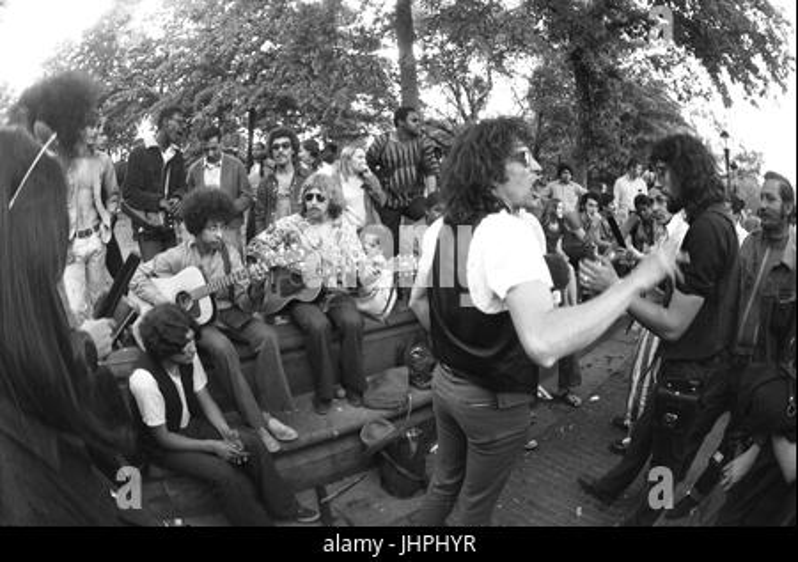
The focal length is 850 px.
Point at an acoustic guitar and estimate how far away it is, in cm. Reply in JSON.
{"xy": [204, 289], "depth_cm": 440.7}
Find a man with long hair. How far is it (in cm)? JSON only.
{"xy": [495, 316], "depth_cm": 263.1}
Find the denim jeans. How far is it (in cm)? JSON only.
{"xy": [470, 451], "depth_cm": 282.1}
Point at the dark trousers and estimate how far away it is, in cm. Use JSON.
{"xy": [669, 437], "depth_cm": 237.7}
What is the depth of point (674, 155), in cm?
238.9
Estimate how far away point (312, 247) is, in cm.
496.5
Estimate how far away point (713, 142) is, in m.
2.408
